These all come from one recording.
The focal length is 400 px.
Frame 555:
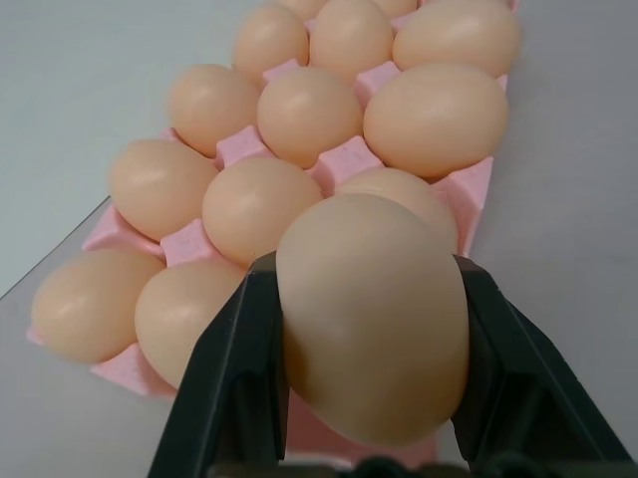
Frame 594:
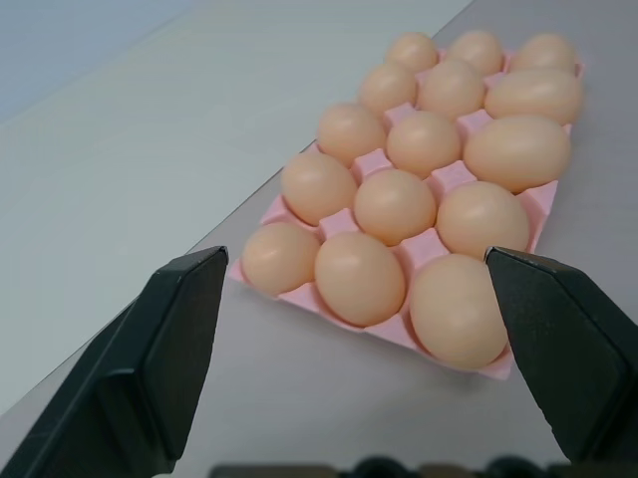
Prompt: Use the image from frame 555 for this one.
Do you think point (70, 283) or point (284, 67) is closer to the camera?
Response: point (70, 283)

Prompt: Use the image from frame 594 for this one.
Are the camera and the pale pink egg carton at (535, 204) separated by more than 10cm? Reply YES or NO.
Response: YES

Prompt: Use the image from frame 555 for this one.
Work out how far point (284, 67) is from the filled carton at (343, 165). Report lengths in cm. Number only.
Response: 7.3

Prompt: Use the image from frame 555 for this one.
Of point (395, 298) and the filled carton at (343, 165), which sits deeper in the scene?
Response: filled carton at (343, 165)

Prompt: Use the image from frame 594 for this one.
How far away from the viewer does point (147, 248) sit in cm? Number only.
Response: 27.5

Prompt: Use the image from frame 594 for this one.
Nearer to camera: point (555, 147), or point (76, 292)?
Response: point (555, 147)

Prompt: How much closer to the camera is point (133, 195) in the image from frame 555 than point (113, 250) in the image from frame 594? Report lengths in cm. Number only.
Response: 14.1

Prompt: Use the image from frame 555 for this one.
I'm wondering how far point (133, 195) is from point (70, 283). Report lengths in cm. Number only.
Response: 3.7

